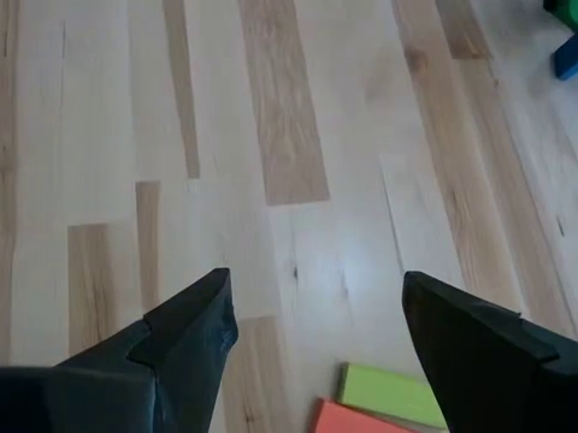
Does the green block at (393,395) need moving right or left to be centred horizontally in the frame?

Left

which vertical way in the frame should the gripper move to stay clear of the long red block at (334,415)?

Up

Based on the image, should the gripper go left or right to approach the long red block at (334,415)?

Right

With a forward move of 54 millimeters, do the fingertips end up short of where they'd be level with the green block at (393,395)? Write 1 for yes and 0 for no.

1

